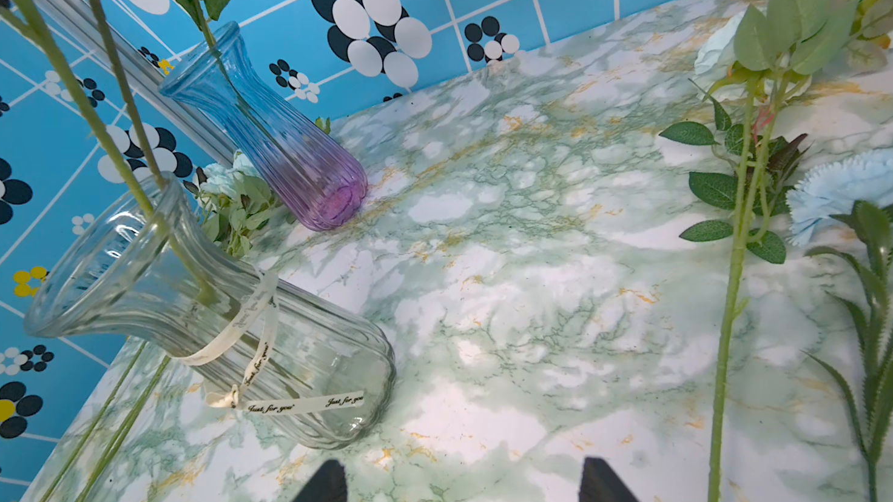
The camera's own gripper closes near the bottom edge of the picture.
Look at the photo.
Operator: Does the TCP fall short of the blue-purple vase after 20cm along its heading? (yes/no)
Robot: Yes
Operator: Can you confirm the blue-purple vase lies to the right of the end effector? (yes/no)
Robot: No
